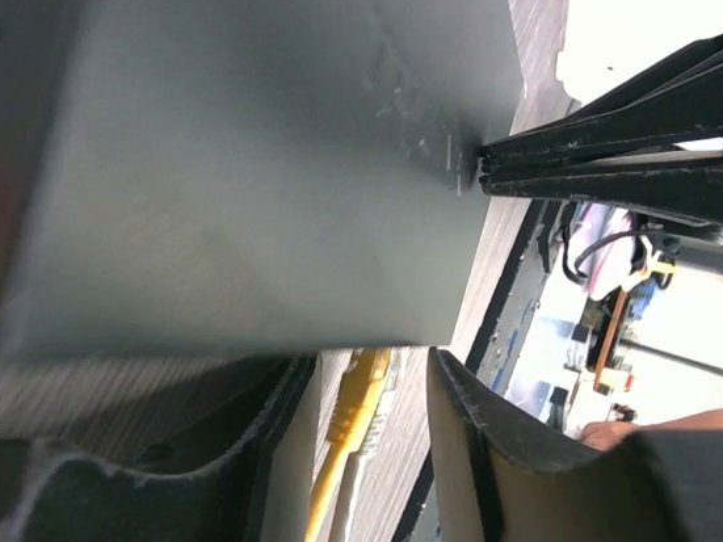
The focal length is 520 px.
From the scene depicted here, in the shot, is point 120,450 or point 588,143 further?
point 588,143

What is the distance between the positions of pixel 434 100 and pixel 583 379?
1058 mm

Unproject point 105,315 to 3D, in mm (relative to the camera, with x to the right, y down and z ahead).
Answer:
(-27, 5, 56)

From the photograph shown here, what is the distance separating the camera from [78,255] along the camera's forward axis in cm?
5.1

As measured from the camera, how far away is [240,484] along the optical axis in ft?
0.208

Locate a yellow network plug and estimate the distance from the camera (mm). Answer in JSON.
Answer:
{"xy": [353, 398], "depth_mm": 149}

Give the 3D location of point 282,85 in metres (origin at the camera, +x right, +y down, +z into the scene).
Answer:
(-0.010, -0.025, 0.070)

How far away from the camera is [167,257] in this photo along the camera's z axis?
61 mm

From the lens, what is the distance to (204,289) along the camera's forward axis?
0.224 ft

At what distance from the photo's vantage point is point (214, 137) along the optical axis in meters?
0.062

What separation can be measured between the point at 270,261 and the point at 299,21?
33 millimetres

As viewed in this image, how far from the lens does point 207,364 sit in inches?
4.67

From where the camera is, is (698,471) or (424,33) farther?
(424,33)

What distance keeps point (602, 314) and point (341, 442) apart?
10.434 feet

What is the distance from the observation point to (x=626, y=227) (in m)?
0.646

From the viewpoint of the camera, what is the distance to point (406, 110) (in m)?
0.103

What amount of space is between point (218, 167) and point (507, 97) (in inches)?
4.99

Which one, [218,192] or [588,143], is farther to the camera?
[588,143]
